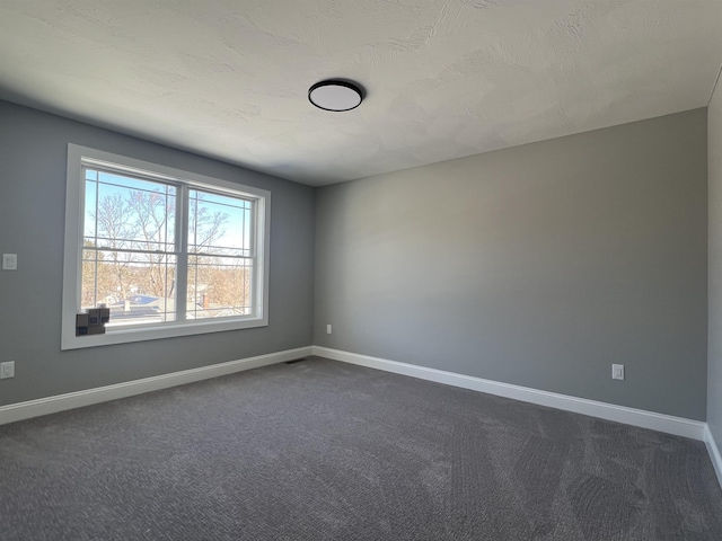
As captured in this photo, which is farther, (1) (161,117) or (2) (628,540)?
(1) (161,117)

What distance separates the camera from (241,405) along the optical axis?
325 cm

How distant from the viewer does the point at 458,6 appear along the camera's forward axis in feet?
5.78

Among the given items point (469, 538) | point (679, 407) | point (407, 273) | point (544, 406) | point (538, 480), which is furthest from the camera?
point (407, 273)

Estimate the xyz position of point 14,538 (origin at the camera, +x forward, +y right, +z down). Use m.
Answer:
(1.58, -1.56, 1.21)

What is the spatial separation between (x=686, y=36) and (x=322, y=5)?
2006 millimetres

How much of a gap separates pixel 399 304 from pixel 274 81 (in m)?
2.89

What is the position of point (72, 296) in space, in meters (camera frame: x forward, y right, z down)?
(3.12, -2.55, 0.23)

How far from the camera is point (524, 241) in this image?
3545 millimetres

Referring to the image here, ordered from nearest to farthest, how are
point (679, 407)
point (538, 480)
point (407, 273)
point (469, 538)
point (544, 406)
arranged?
point (469, 538) < point (538, 480) < point (679, 407) < point (544, 406) < point (407, 273)

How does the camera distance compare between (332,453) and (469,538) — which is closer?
(469,538)

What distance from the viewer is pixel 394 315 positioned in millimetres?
4512

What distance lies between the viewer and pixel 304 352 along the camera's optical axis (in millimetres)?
5223

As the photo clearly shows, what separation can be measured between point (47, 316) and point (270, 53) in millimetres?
2846

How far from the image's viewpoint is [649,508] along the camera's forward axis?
1.86 m

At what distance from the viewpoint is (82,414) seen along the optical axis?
9.77ft

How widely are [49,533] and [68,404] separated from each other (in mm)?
1835

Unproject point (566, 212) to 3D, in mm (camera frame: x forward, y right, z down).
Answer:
(3307, 1936, -546)

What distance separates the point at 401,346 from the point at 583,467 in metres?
2.39

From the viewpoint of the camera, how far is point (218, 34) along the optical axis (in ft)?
6.52

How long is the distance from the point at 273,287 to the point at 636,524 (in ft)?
13.6

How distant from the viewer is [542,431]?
109 inches

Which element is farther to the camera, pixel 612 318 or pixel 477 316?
pixel 477 316
